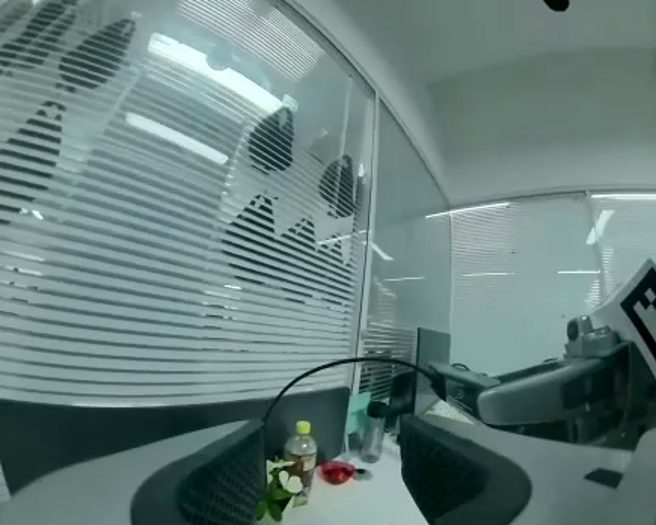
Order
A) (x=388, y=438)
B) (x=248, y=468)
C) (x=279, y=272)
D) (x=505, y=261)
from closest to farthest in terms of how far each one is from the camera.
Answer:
(x=248, y=468)
(x=279, y=272)
(x=388, y=438)
(x=505, y=261)

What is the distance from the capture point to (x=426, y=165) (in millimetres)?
1516

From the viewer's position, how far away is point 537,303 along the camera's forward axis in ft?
4.094

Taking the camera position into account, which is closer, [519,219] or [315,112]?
[315,112]

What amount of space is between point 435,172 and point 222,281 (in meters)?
1.659

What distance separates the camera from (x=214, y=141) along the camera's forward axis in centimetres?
50.1

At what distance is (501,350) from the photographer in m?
1.314

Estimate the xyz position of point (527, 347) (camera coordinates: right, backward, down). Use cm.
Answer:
(139.6, -120.3, 52.6)

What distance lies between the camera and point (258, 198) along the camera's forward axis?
578 mm

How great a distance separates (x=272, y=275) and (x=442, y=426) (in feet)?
1.773

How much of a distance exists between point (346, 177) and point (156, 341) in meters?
0.785

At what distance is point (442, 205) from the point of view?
1710 millimetres

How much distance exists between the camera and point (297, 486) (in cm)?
28.6

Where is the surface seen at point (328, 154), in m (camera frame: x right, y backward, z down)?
(0.000, -0.794, -0.383)

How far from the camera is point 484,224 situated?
5.460ft

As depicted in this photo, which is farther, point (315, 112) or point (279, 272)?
point (315, 112)

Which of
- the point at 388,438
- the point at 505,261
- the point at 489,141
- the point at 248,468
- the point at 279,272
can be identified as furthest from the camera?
the point at 489,141

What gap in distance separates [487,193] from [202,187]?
6.504 feet

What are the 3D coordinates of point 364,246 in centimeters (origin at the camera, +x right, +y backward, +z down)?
(12.9, -82.1, -5.9)

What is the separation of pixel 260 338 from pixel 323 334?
0.705ft

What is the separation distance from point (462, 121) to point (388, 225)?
1802 millimetres

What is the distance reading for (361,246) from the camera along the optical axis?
2.722ft

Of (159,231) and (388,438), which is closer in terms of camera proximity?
(159,231)
